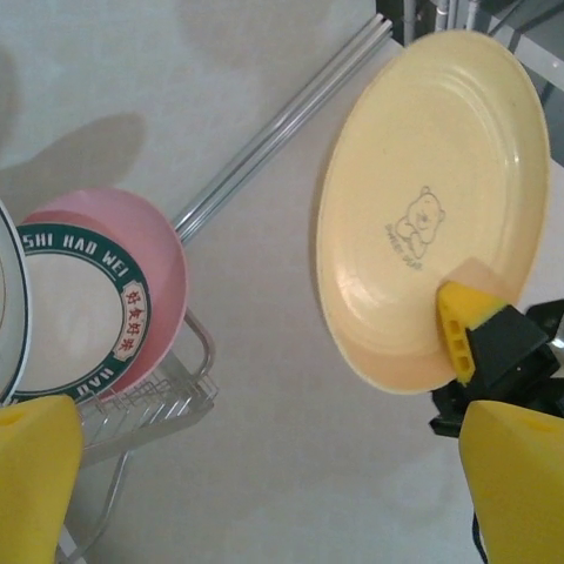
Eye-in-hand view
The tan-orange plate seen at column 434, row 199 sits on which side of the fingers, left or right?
right
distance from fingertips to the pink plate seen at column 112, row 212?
38.2 centimeters
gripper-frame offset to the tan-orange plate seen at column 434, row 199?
right 9.7 centimeters, down 2.1 centimeters, forward 19.8 centimeters
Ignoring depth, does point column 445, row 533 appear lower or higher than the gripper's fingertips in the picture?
lower
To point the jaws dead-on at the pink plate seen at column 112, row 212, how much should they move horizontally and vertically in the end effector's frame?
left 15.3 centimeters, down 8.6 centimeters
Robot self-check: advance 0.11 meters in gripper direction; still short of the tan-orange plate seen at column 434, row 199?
yep
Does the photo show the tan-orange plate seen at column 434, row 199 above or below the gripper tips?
above
